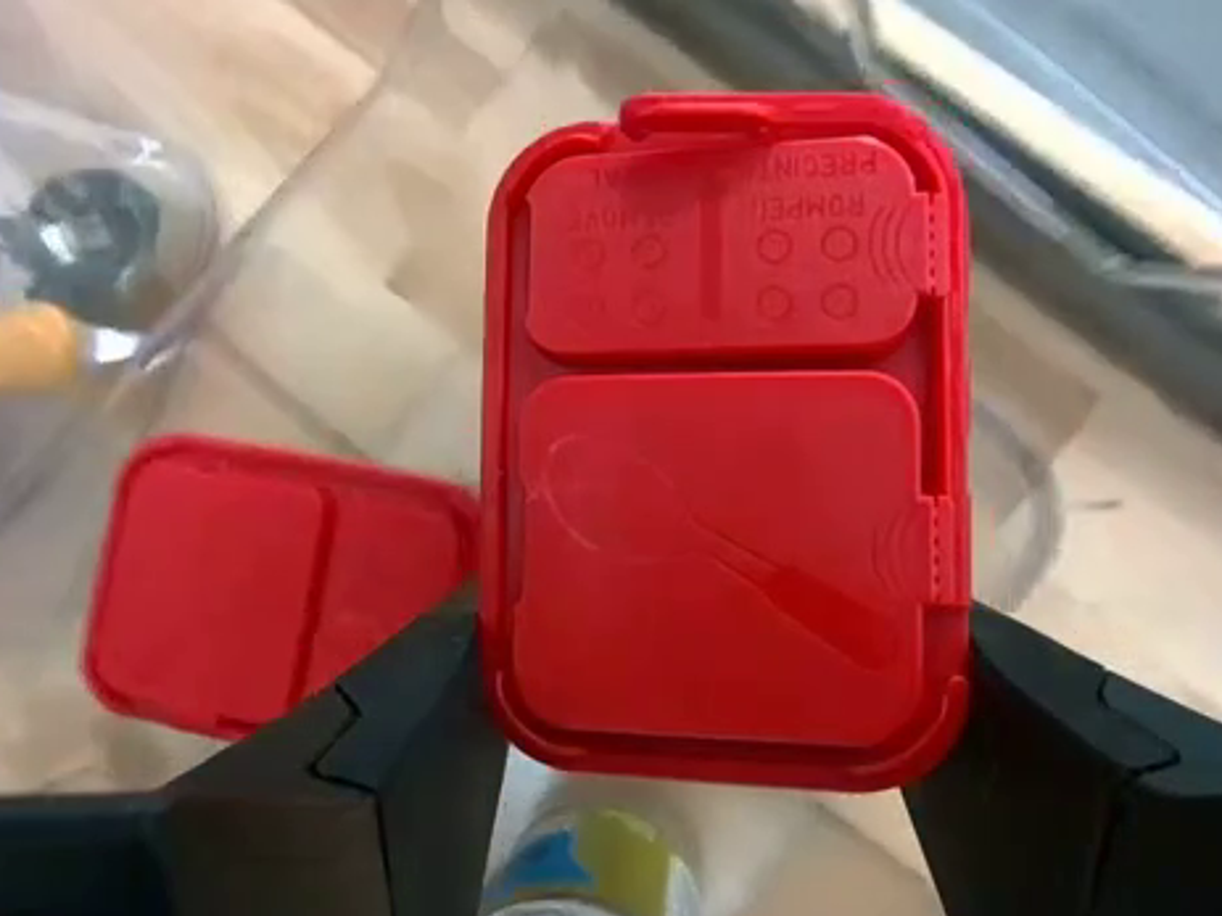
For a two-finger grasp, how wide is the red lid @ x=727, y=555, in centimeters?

4.6

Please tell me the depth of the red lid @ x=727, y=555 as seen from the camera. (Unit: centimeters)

8.0

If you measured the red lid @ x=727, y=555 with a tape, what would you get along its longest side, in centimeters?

6.5

